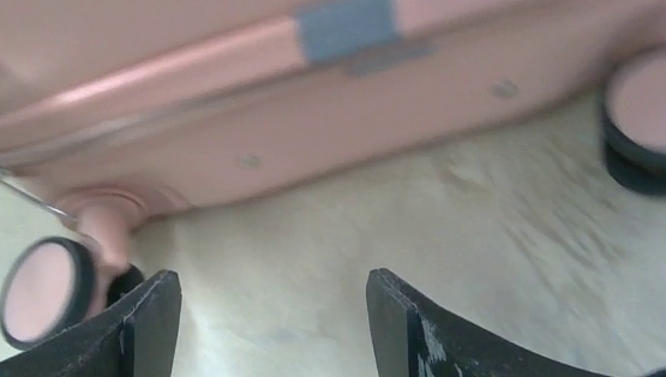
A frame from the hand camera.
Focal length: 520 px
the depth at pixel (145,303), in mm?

108mm

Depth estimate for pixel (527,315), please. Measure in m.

0.247m

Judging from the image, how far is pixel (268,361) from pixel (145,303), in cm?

15.6cm

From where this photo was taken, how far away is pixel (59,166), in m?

0.220m

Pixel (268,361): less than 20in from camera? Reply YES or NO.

YES

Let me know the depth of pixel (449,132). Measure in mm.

290mm

